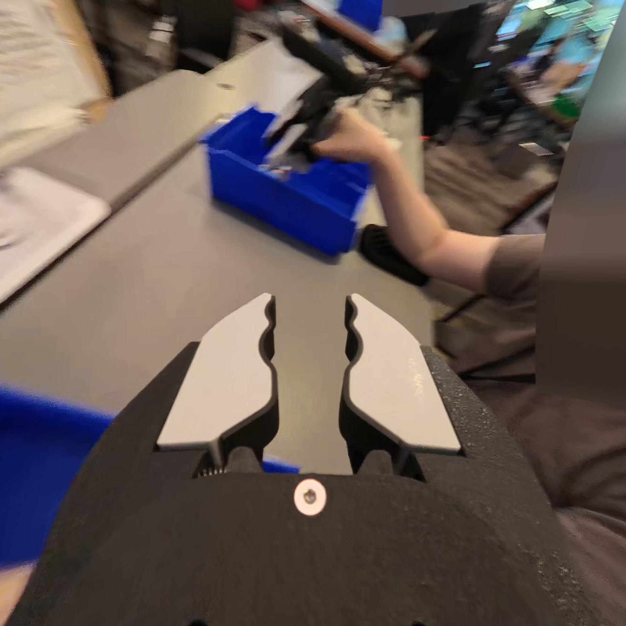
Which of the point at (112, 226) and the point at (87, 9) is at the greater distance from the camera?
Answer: the point at (87, 9)
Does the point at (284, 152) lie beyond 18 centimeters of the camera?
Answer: yes
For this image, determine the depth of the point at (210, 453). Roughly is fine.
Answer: about 6 centimeters
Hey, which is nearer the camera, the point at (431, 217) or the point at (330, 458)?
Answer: the point at (330, 458)
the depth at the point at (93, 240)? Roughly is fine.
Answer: about 37 centimeters
